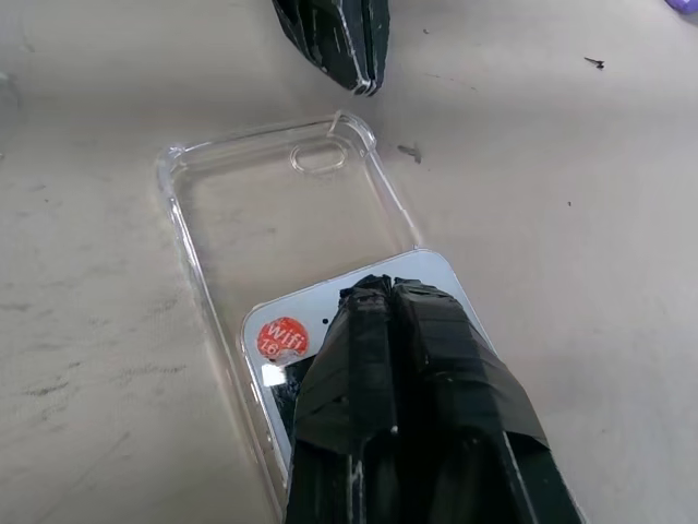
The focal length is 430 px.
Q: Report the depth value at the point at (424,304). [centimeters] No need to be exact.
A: approx. 8 cm
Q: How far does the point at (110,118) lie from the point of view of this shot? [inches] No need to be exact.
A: approx. 4 in
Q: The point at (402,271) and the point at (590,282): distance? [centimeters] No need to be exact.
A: approx. 6 cm
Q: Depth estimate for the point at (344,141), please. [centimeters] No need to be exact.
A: approx. 12 cm
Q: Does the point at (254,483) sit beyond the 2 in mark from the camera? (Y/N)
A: Y
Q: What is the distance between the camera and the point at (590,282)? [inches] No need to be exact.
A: approx. 5 in
